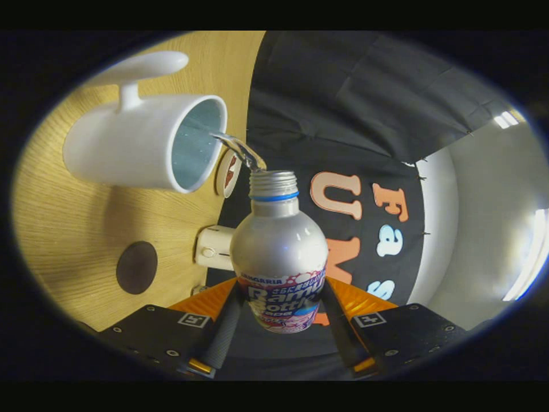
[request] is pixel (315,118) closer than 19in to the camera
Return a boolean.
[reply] false
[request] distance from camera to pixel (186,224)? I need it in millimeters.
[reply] approx. 348mm
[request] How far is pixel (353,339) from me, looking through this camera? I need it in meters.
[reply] approx. 0.061m
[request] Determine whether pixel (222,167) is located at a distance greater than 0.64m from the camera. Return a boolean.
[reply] false
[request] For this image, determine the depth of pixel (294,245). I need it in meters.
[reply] approx. 0.098m
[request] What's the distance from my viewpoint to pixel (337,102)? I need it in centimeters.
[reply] approx. 61.5cm
